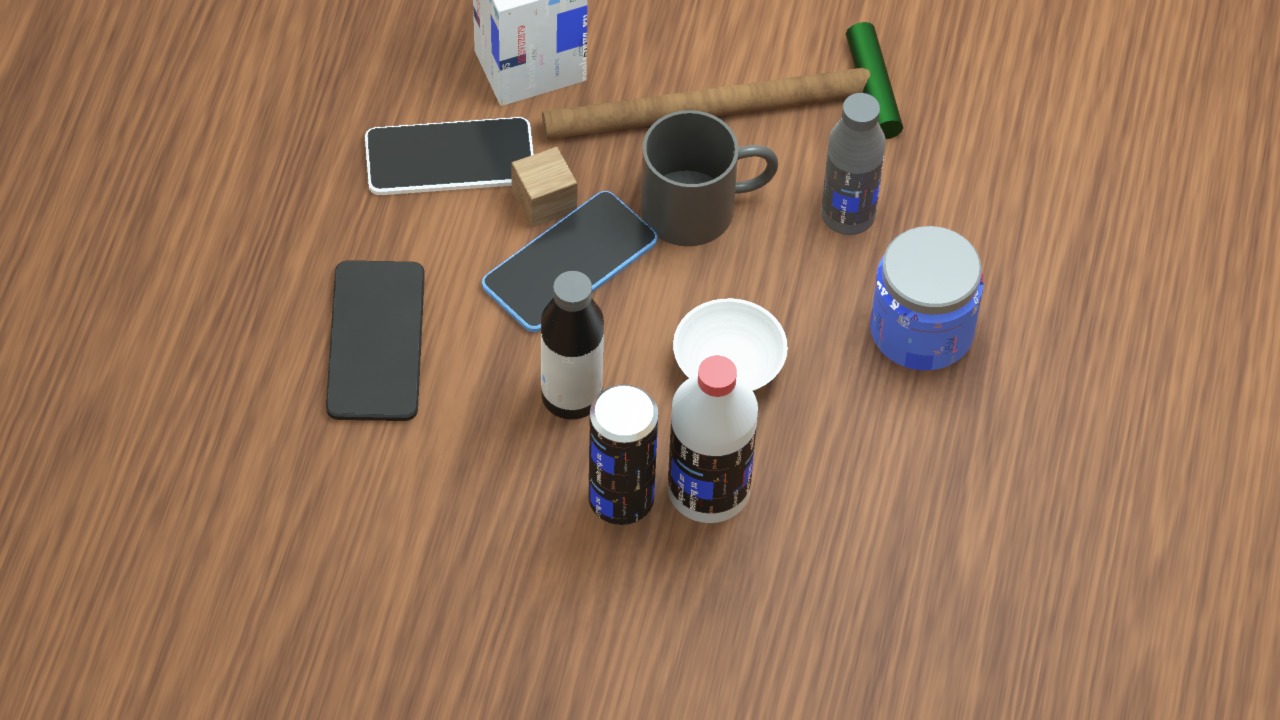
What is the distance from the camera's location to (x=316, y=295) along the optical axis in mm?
2877

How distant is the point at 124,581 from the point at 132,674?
0.084 metres

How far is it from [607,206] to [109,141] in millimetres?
435

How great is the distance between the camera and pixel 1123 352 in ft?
9.394

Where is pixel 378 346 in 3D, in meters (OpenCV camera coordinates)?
(-0.216, -0.011, 2.840)

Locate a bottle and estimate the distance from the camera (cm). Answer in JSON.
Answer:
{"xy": [571, 348], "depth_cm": 272.7}

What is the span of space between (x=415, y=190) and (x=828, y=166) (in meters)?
0.355

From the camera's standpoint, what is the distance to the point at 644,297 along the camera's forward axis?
9.459 feet

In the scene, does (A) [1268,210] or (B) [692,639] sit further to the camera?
(A) [1268,210]

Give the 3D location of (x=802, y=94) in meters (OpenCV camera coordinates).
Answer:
(0.141, -0.230, 2.979)

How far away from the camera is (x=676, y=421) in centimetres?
267.4

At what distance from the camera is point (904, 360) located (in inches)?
111.66

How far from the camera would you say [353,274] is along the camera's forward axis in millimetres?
2880

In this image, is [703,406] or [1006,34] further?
[1006,34]

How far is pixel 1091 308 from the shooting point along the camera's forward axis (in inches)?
113.66

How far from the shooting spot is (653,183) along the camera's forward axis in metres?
2.862

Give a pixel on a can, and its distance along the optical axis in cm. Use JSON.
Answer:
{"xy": [622, 454], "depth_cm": 266.6}

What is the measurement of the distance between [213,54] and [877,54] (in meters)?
0.581
